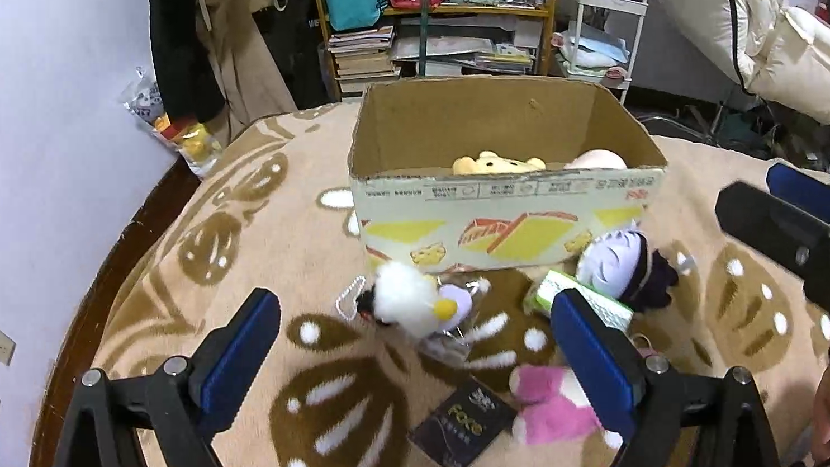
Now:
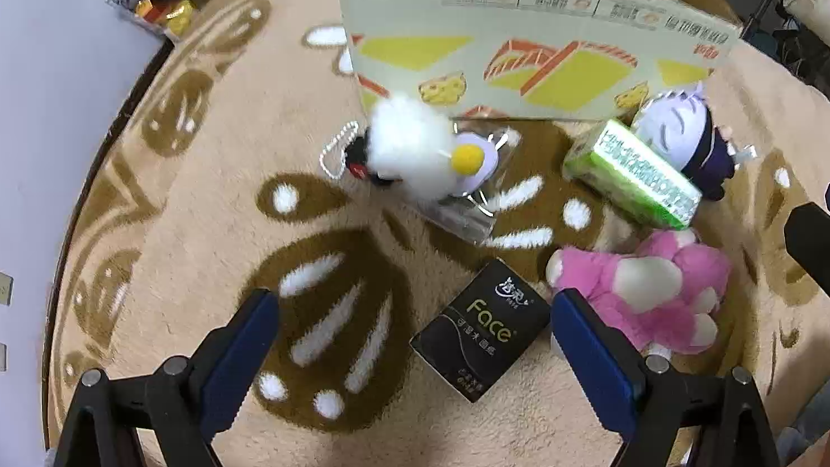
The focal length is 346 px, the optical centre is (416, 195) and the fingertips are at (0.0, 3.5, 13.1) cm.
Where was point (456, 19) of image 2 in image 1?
[435, 209]
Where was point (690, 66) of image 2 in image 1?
[624, 209]
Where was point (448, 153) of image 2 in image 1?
[431, 304]
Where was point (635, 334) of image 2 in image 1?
[581, 424]
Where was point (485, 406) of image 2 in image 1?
out of view
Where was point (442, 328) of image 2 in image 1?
[430, 426]
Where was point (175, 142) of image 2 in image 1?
[209, 273]
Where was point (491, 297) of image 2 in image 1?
[465, 403]
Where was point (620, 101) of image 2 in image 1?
[569, 246]
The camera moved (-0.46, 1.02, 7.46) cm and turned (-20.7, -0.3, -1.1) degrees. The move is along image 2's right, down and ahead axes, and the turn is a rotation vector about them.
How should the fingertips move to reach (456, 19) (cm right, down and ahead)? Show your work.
Match in image 1: (435, 209)
Lens distortion: too large to triangulate
Depth by eye ≈ 14.9 cm
Right of the camera ≈ 1.9 cm
Down from the camera ≈ -8.4 cm
From the fingertips = (right, down, depth) − fingertips = (1.9, -8.4, 14.9) − (0.0, 3.5, 13.1) = (1.9, -11.9, 1.8) cm
Would closing now pinch that exact spot? no
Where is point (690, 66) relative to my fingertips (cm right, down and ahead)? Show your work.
Match in image 1: (624, 209)
Lens distortion: too large to triangulate
Depth by eye ≈ 15.8 cm
Right of the camera ≈ 17.7 cm
Down from the camera ≈ -8.2 cm
From the fingertips = (right, down, depth) − fingertips = (17.7, -8.2, 15.8) − (0.0, 3.5, 13.1) = (17.7, -11.7, 2.7) cm
Would closing now pinch that exact spot? no
